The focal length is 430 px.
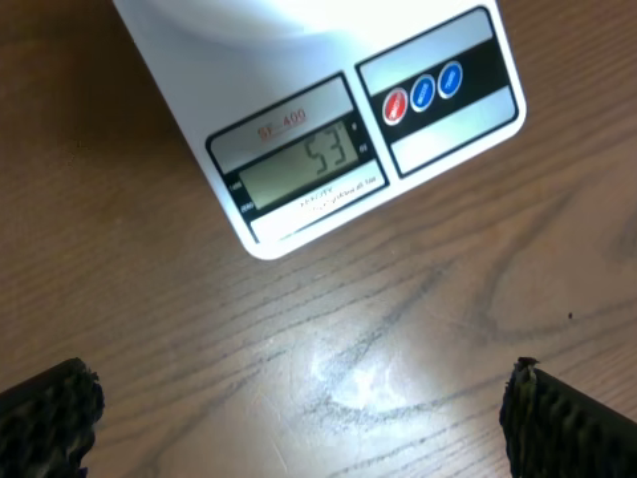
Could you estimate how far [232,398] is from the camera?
8.55 inches

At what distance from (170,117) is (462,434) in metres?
0.23

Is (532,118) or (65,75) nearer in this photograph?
(65,75)

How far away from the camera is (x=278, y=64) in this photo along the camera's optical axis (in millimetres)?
180

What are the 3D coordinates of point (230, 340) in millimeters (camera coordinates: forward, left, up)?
(214, 44, -51)

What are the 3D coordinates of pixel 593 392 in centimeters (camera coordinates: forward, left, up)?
(25.3, -16.0, -8.9)

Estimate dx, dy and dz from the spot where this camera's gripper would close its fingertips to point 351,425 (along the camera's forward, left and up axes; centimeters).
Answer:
(13.4, -2.1, -6.6)

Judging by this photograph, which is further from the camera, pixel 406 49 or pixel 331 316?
pixel 331 316

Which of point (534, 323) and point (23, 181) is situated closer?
point (23, 181)

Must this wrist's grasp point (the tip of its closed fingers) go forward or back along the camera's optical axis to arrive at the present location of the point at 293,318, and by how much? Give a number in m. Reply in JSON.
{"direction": "forward", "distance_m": 0.123}

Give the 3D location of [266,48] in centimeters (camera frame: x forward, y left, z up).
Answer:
(17.8, 2.2, 7.9)

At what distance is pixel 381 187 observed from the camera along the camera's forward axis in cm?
20.1

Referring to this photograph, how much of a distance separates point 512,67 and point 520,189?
0.06m

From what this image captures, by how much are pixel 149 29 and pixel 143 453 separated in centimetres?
19.7

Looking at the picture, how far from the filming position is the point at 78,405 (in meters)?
0.09

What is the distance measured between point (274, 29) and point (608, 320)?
0.782 ft

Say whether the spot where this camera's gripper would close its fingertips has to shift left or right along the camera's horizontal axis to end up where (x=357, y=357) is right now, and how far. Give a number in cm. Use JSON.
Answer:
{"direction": "right", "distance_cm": 2.4}

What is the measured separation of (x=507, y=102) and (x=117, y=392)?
234 mm

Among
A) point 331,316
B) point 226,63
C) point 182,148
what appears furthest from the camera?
point 331,316

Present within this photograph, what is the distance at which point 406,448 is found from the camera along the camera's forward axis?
0.776ft

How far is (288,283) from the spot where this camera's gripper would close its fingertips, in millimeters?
122

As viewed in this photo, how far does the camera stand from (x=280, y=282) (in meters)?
0.21

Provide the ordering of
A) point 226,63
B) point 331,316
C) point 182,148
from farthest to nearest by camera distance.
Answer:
point 331,316 > point 182,148 > point 226,63

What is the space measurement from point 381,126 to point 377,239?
5.7 cm

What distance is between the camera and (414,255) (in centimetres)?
22.5

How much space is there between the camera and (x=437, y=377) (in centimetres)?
23.5

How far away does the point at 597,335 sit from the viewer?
24.9 cm
